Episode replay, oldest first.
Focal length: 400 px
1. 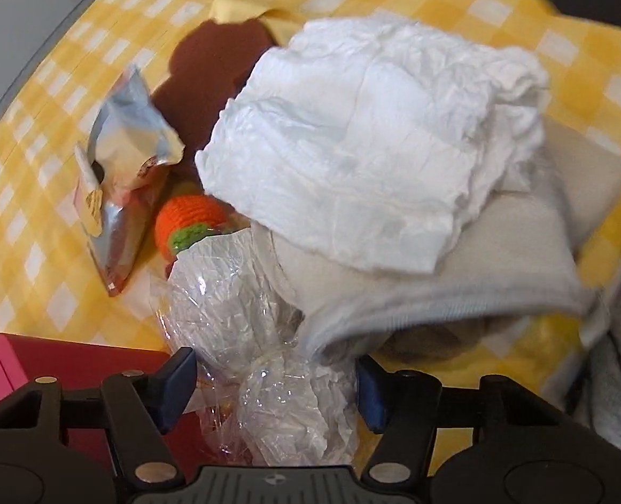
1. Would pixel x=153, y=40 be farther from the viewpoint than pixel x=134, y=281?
Yes
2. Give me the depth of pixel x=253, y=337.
13.5 cm.
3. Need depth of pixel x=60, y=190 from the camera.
It's 27.2 cm away.
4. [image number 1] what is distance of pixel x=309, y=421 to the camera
Looks like 12.0 cm.
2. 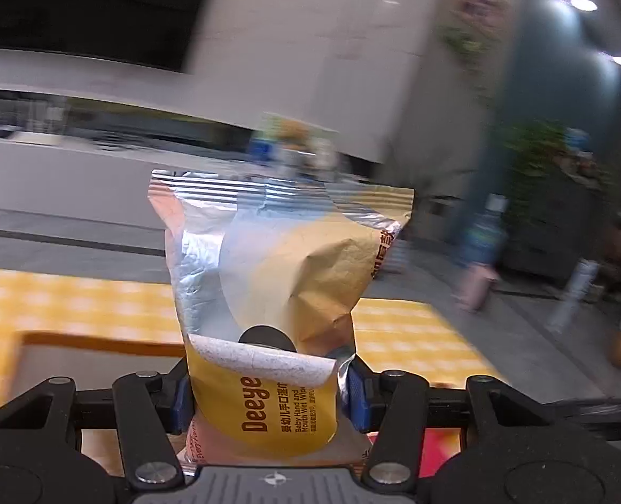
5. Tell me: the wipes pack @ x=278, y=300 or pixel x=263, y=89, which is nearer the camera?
The wipes pack @ x=278, y=300 is closer to the camera.
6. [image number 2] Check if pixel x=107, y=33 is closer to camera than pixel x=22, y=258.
No
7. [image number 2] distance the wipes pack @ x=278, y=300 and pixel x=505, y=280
Close to 315.0 cm.
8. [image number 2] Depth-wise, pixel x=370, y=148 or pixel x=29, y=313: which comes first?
I'd say pixel x=29, y=313.
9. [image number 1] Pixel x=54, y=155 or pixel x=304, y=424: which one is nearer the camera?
That's pixel x=304, y=424.
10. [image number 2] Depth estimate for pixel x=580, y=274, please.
It's roughly 322.6 cm from the lens.
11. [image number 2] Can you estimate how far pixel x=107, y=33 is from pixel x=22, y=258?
roughly 98.7 cm
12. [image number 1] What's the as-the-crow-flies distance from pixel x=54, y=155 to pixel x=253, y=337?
Looks like 27.5 cm.
